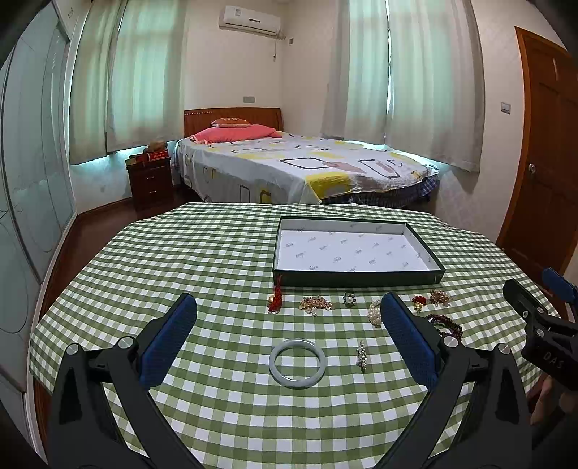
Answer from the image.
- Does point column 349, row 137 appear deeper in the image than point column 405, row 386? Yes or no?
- Yes
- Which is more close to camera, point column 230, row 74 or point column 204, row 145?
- Point column 204, row 145
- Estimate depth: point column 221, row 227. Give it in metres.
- 0.5 m
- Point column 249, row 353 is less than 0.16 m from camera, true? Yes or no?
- No
